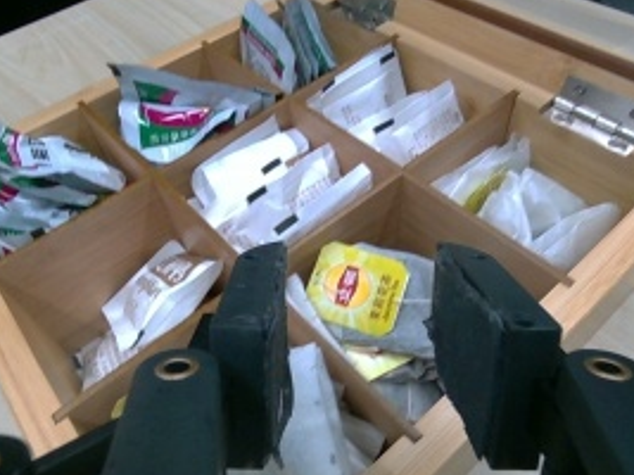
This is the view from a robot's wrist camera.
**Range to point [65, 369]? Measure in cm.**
about 19.5 cm

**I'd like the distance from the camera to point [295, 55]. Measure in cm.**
about 24.8 cm

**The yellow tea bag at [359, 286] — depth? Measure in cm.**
about 17.8 cm

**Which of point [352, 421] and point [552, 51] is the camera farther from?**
point [552, 51]

